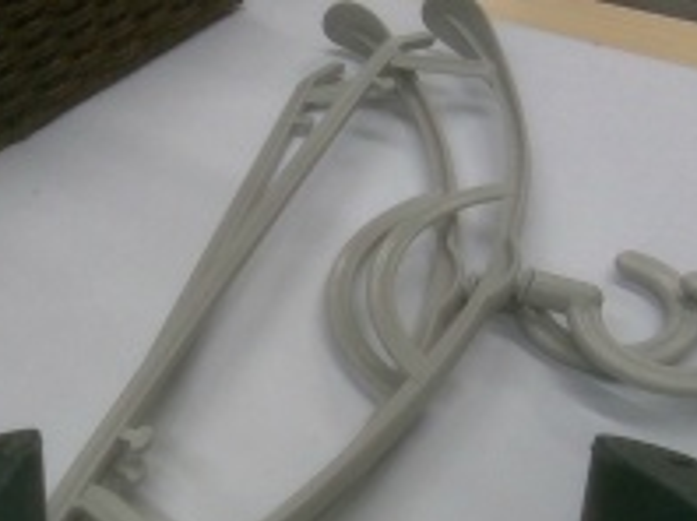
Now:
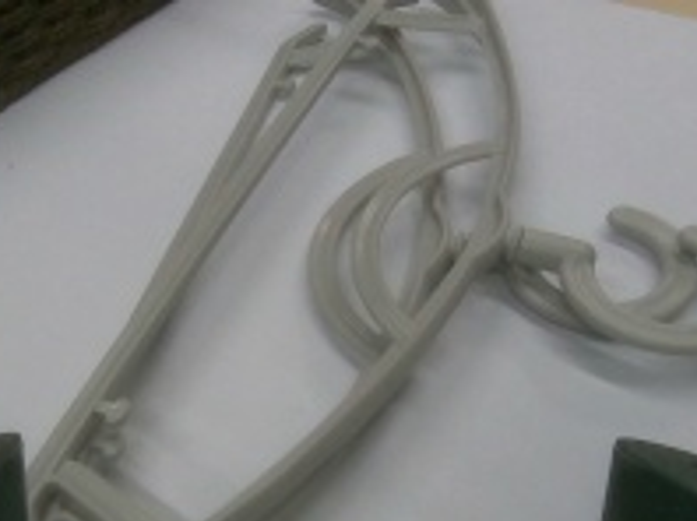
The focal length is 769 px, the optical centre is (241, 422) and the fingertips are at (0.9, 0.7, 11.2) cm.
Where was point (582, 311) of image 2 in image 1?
[589, 352]
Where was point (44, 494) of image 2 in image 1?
[69, 517]
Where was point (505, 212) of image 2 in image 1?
[515, 254]
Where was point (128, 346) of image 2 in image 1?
[151, 375]
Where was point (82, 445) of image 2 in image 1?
[106, 470]
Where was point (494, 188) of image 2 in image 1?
[505, 230]
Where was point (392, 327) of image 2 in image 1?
[406, 363]
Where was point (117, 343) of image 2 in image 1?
[141, 371]
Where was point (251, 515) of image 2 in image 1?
out of view
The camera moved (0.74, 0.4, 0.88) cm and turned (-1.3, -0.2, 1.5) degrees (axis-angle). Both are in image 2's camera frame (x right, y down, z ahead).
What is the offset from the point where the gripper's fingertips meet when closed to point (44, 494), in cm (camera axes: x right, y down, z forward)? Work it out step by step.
Same point in image 1: (69, 517)
Lens distortion: small
With the camera's turn undone = (69, 517) rotated by (1.3, 0.2, -1.5) degrees = (75, 504)
Shift in x = 75 - 44 = 31 px
Pixels from centre = 75 - 241 = -166 px
Depth = (focal length * move right - pixels from centre * move ahead) / shift = (769 * 0.74 - (-166) * 0.88) / 31 = (569.06 - (-146.08)) / 31 = 715.14 / 31 = 23.1 cm
Right of the camera = (x - centre x) * depth / focal length = (44 - 241) * 23.1 / 769 = -5.9 cm
Down from the camera = (y - centre y) * depth / focal length = (494 - 422) * 23.1 / 769 = 2.2 cm
From the fingertips = (right, down, depth) - fingertips = (-5.9, 2.2, 23.1) - (0.9, 0.7, 11.2) = (-6.8, 1.5, 11.9) cm
Between the fingers? no
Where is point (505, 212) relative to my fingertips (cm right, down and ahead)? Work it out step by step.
Same point in image 1: (515, 254)
Lens distortion: small
With the camera's turn undone = (515, 254) rotated by (1.3, 0.2, -1.5) degrees = (515, 228)
Shift in y = 228 - 212 = 16 px
Pixels from centre = 228 - 422 = -194 px
Depth = (focal length * move down - pixels from centre * move ahead) / shift = (769 * 0.4 - (-194) * 0.88) / 16 = (307.6 - (-170.72)) / 16 = 478.32 / 16 = 29.9 cm
Right of the camera = (x - centre x) * depth / focal length = (505 - 241) * 29.9 / 769 = 10.3 cm
Down from the camera = (y - centre y) * depth / focal length = (212 - 422) * 29.9 / 769 = -8.2 cm
From the fingertips = (right, down, depth) - fingertips = (10.3, -8.2, 29.9) - (0.9, 0.7, 11.2) = (9.4, -8.9, 18.7) cm
Between the fingers? no
